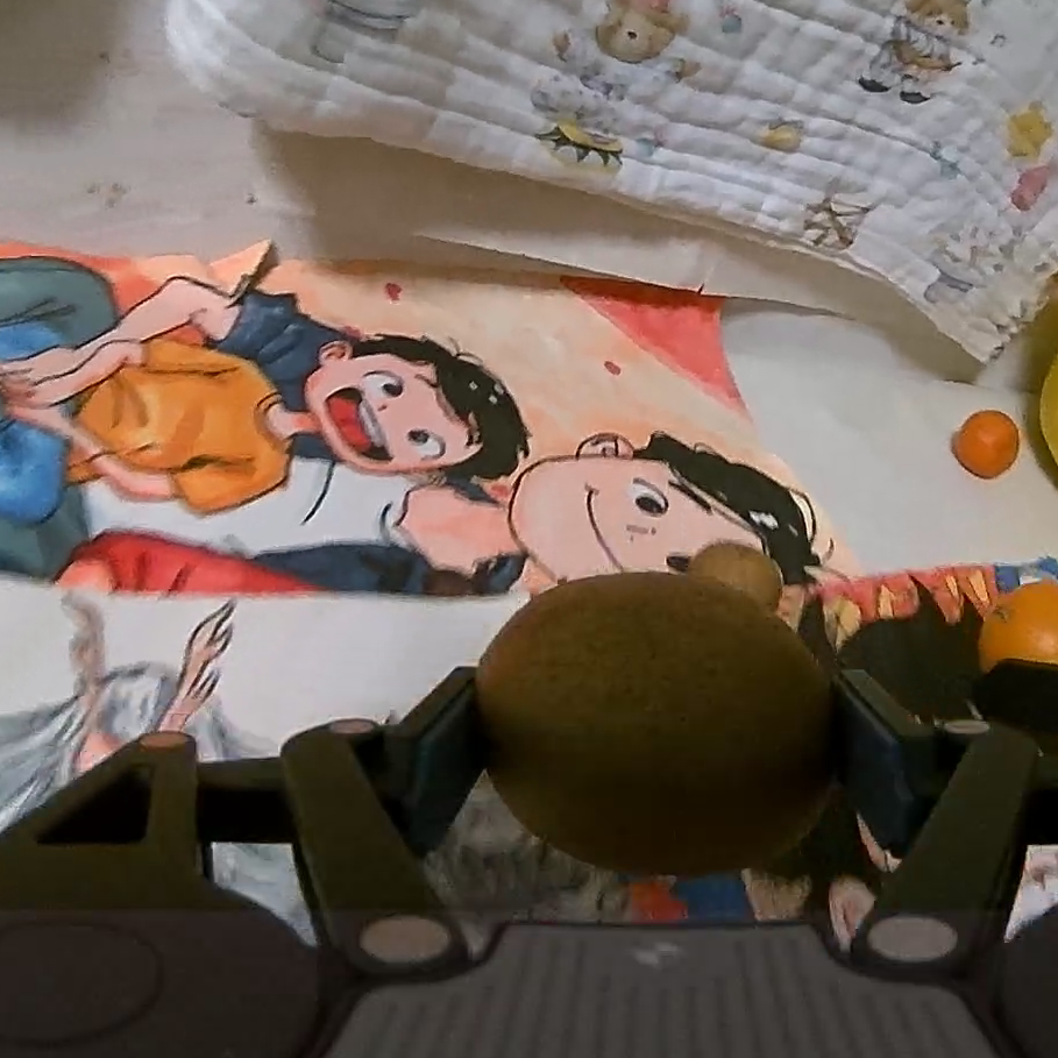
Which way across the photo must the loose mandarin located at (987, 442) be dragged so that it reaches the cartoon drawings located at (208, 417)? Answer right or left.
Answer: Left
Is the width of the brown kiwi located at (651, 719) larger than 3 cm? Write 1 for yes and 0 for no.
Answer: 1
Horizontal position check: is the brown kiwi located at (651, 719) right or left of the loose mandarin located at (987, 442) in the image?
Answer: Left
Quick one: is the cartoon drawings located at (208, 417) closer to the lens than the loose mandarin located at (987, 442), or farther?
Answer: Closer
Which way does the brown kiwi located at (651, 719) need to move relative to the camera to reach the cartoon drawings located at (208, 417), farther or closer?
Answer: Farther
